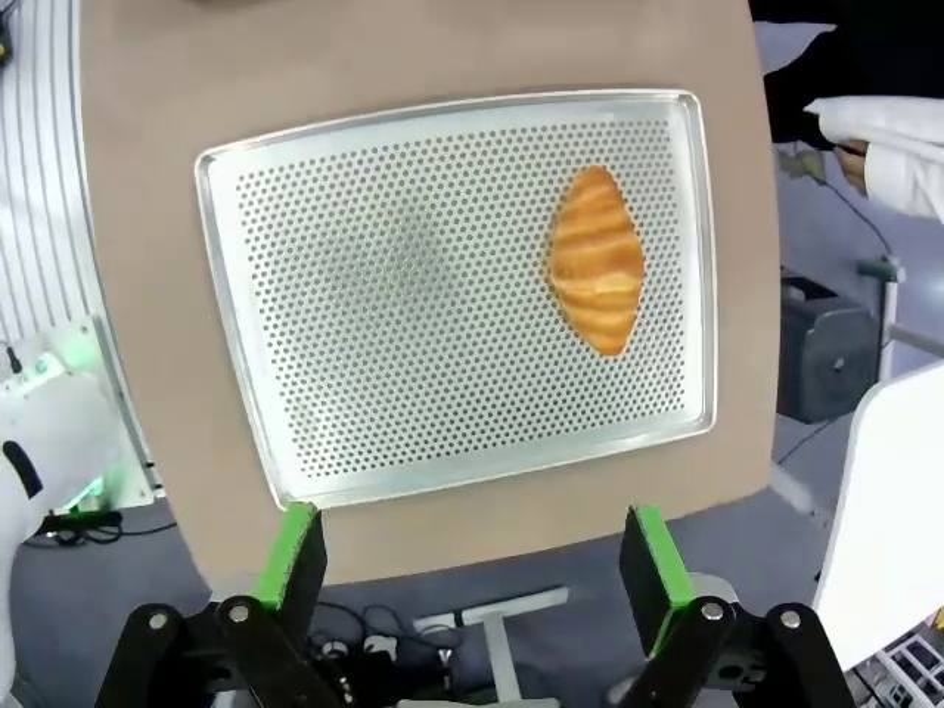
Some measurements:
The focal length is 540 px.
Input: Along the viewing direction, how far away is the golden croissant @ (595, 269)? Answer in a sentence.
Output: From the viewpoint of this photo, the golden croissant @ (595, 269) is 376 millimeters away.
Input: Is the breadth of the golden croissant @ (595, 269) smaller than 100 millimeters? Answer yes or no.
Output: yes
Input: Length of the golden croissant @ (595, 269)? Tell me briefly.
Output: At its longest, the golden croissant @ (595, 269) measures roughly 134 millimeters.
Input: What's the range from the camera to the perforated silver metal tray @ (407, 357)? Answer in a sentence.
Output: The camera depth at the perforated silver metal tray @ (407, 357) is 425 millimeters.
